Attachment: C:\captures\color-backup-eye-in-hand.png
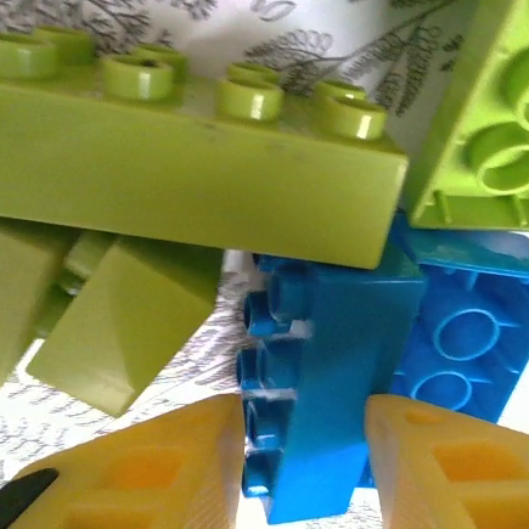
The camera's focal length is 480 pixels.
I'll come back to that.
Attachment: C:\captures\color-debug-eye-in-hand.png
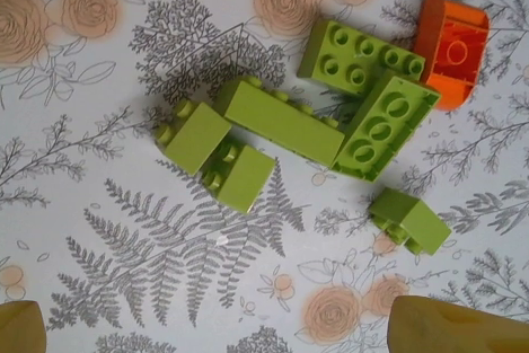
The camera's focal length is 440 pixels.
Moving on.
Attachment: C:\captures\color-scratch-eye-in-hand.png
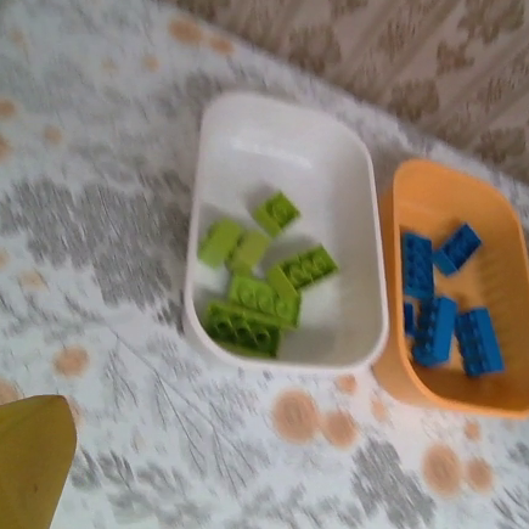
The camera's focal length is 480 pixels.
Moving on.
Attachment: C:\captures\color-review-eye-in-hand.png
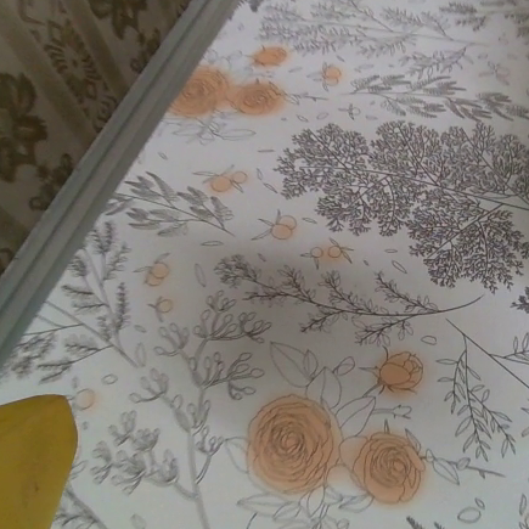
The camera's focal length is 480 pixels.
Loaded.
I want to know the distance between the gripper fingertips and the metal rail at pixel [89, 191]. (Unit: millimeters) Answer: 245
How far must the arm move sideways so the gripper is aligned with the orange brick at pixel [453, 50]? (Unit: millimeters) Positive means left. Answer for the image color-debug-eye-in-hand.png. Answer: -137
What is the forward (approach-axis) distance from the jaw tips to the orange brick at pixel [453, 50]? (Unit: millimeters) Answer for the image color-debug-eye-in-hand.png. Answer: 181
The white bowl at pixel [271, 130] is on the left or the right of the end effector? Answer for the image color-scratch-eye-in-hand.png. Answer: left
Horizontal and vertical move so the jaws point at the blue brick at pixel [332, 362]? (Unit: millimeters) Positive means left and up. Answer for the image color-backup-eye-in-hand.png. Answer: [-4, +16]
